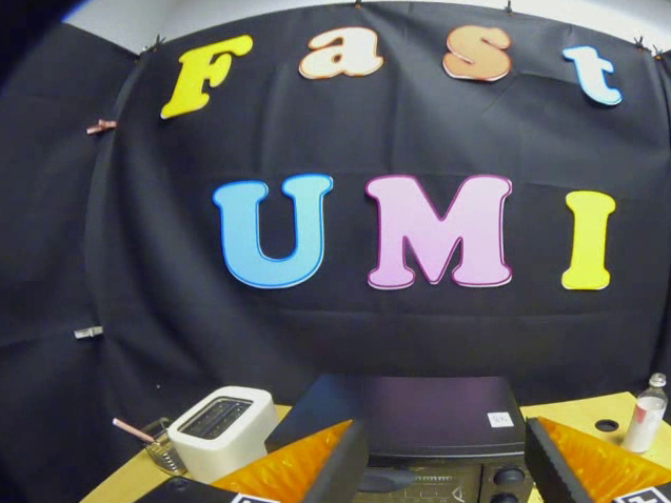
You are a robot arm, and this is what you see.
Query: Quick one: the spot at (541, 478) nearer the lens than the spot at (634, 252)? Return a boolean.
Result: True
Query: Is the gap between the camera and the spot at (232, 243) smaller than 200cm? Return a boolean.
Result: True
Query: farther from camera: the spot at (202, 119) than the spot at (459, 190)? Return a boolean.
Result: True
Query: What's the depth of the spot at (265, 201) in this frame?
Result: 93.6cm.
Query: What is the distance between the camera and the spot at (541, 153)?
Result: Looks like 80.2cm.
